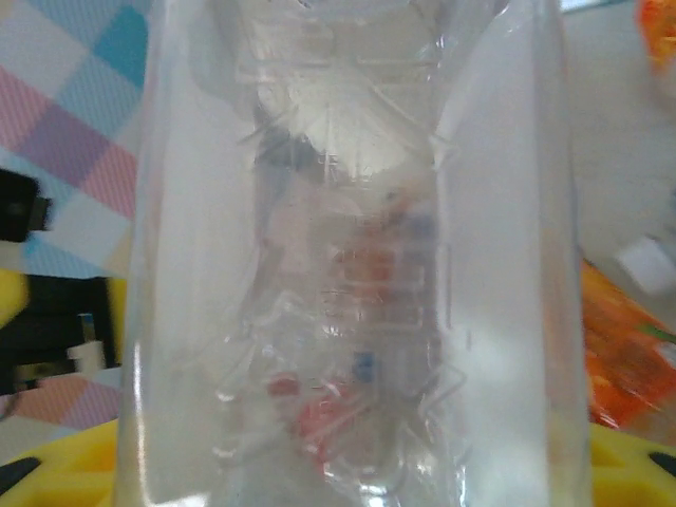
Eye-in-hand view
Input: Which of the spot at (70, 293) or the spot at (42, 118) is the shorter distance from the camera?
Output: The spot at (70, 293)
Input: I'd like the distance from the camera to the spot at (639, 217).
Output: 291 mm
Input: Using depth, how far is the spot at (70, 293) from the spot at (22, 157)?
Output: 412 mm
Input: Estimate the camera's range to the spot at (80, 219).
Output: 616 mm
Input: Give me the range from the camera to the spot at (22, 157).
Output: 560 mm
